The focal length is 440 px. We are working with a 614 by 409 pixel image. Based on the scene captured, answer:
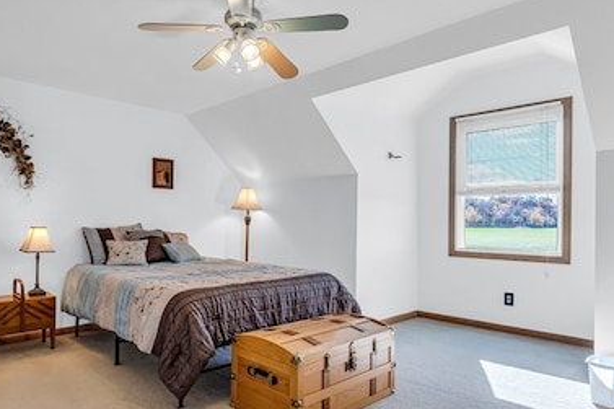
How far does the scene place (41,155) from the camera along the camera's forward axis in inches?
159

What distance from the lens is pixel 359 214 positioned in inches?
192

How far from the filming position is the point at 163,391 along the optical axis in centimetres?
284

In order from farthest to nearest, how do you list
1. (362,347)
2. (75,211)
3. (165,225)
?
(165,225) → (75,211) → (362,347)

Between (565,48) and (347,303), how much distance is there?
2.80m

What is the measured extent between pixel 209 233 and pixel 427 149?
2.90 metres

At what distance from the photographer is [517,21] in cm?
298

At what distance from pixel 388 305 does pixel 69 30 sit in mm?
4172

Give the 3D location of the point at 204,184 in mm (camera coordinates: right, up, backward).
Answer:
(-1358, 250, -5570)

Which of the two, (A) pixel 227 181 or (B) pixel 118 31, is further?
(A) pixel 227 181

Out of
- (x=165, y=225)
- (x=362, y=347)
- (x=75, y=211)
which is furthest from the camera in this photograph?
(x=165, y=225)

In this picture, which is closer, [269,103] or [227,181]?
[269,103]

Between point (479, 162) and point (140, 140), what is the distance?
383 cm

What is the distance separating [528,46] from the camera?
14.2ft

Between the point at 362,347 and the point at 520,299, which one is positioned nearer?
the point at 362,347

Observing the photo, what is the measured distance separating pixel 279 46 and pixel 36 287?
3031 mm

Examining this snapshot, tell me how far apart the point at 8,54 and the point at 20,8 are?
91 cm

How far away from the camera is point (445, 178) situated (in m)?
5.45

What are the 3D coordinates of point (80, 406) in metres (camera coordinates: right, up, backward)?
(-1.42, -1.26, -2.54)

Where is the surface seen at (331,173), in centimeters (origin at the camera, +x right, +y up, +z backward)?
(23, 35, -508)

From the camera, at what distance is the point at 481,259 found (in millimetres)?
5157

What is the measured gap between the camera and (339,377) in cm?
263

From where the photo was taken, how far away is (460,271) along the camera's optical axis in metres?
5.30
